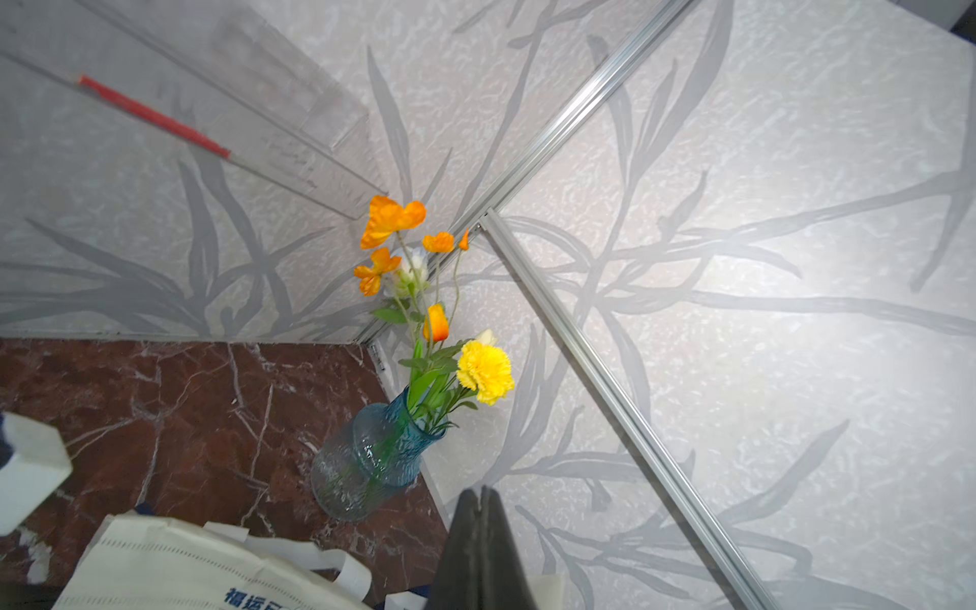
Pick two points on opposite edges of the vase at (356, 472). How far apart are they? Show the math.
Real size ~ 17.9 cm
Edge pixels: (320, 506), (414, 421)
Size in the image = sqrt((414 - 320)**2 + (506 - 421)**2) = 127 px
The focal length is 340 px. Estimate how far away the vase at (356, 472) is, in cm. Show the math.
Depth = focal length * real size / size in the image = 340 * 17.9 / 127 = 47.9 cm
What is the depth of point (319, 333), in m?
0.727
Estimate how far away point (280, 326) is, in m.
0.647
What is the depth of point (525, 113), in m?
0.569
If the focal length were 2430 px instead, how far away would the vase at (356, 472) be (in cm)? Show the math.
Depth = focal length * real size / size in the image = 2430 * 17.9 / 127 = 342.5 cm
